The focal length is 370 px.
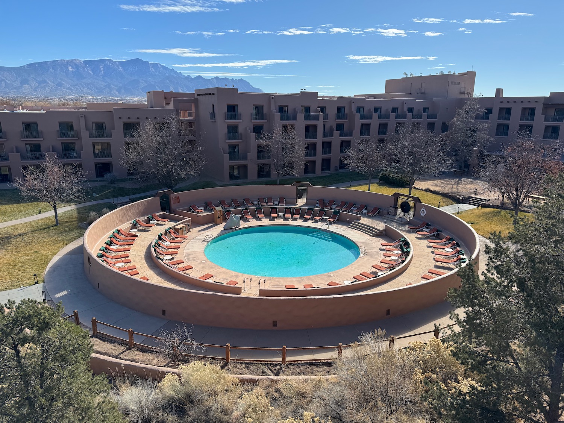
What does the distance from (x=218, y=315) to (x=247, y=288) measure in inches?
148

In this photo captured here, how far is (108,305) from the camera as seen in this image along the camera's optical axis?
18.7 metres

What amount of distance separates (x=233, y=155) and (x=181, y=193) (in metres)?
13.0

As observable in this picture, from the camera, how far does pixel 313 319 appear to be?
652 inches

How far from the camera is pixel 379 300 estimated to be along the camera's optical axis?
17047 millimetres

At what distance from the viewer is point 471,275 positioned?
10242mm

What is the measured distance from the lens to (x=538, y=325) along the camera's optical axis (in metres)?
8.38

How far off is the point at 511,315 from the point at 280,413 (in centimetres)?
702

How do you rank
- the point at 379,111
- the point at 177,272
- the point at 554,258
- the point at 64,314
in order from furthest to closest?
the point at 379,111
the point at 177,272
the point at 64,314
the point at 554,258

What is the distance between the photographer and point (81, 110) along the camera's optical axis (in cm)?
4809

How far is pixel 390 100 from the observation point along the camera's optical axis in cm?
5516

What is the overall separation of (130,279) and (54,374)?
29.8 ft

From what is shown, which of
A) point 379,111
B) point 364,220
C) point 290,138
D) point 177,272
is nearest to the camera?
point 177,272

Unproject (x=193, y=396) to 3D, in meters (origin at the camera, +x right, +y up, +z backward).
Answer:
(-2.84, -5.95, -11.84)

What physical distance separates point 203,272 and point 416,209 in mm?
18765

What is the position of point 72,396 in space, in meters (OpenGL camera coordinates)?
(-5.11, -4.52, -9.00)

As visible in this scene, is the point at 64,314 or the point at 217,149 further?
the point at 217,149

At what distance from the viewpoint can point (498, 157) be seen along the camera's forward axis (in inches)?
1842

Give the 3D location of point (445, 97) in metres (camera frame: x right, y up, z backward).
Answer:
(27.26, 19.07, -61.59)

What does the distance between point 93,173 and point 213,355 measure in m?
37.5

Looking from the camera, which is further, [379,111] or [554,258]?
[379,111]

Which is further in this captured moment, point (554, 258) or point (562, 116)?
point (562, 116)

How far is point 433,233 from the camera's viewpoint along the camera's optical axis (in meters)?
27.5
